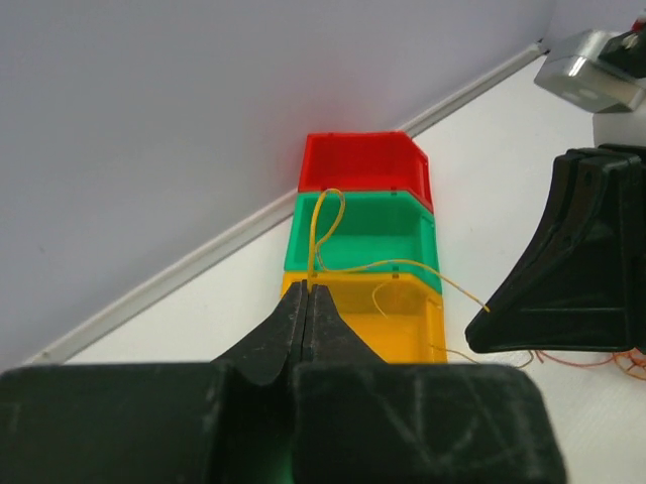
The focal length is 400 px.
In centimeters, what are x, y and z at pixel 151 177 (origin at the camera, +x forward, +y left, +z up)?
(45.2, 20.0, 8.0)

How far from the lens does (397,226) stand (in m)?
0.529

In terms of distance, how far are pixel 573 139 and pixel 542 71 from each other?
1.691 ft

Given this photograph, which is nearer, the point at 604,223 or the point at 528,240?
the point at 604,223

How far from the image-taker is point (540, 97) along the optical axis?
711mm

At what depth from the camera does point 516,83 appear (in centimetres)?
74.3

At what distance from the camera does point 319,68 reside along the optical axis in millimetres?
512

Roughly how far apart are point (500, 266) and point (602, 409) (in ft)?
0.614

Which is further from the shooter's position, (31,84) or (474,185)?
(474,185)

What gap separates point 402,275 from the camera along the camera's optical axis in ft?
1.386

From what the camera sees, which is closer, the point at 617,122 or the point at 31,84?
the point at 617,122

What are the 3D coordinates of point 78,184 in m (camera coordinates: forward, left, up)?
(0.400, 0.253, 0.065)

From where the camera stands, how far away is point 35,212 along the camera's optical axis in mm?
389

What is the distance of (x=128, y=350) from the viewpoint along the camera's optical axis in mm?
481

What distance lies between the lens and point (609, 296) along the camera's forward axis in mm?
205

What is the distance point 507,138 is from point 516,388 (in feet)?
2.325

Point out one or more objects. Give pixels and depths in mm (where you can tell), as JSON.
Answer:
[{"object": "white counter", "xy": [486, 132], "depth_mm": 665}, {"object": "yellow wire", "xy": [401, 261]}]

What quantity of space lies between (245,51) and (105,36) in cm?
14.3
